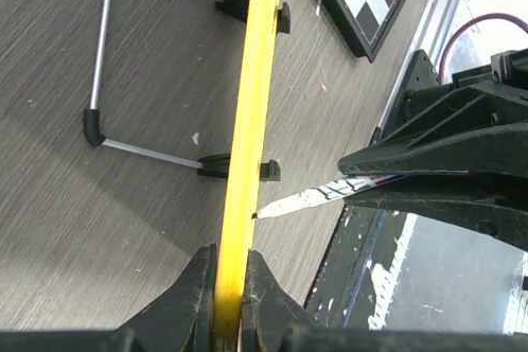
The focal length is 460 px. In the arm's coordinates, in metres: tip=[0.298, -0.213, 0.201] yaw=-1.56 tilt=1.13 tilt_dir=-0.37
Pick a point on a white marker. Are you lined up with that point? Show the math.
White marker: at (349, 185)
Where the gripper would land if lowered vertically: (46, 258)
Gap right in the image ≈ 0.107 m
Gap up in the image ≈ 0.039 m
Image right, in the arm's axes = (cos(yaw), sin(yaw)) = (cos(-1.56), sin(-1.56)) = (0.011, -1.000)
Image up, in the arm's axes = (-sin(yaw), cos(yaw)) = (1.000, 0.011)
Move = gap right × image right + gap up × image up = 0.107 × (0.011, -1.000) + 0.039 × (1.000, 0.011) = (0.040, -0.107) m
New position = tip + move = (0.298, -0.213) + (0.040, -0.107) = (0.338, -0.320) m
Length of the move = √(0.040² + (-0.107)²) = 0.114 m
Lined up (within 0.02 m)? 0.114 ≥ 0.02, so no
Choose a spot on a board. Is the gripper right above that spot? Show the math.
Board: at (240, 208)
Where the gripper would land if lowered vertically: (46, 258)
Gap right in the image ≈ -0.021 m, ignoring height (the point only appears right of the landing spot because of the viewpoint)
Gap up in the image ≈ 0.011 m
Image right, in the arm's axes = (cos(yaw), sin(yaw)) = (cos(-1.56), sin(-1.56)) = (0.011, -1.000)
Image up, in the arm's axes = (-sin(yaw), cos(yaw)) = (1.000, 0.011)
Move = gap right × image right + gap up × image up = -0.021 × (0.011, -1.000) + 0.011 × (1.000, 0.011) = (0.011, 0.021) m
New position = tip + move = (0.298, -0.213) + (0.011, 0.021) = (0.309, -0.192) m
Length of the move = √(0.011² + 0.021²) = 0.024 m
Lined up (within 0.02 m)? 0.024 ≥ 0.02, so no
